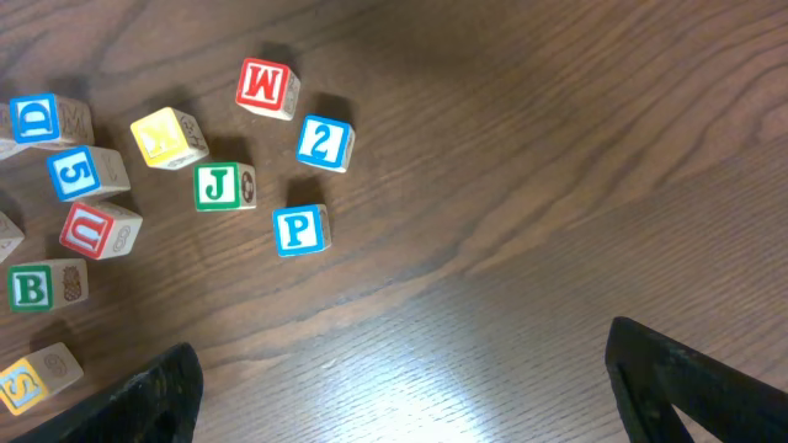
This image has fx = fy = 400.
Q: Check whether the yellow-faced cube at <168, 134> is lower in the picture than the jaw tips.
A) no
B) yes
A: A) no
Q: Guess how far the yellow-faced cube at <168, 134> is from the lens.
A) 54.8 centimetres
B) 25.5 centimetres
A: B) 25.5 centimetres
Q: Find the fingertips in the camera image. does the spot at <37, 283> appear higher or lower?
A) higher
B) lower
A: A) higher
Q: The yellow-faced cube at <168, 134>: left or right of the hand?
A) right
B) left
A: B) left
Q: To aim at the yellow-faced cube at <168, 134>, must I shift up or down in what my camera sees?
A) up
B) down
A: A) up
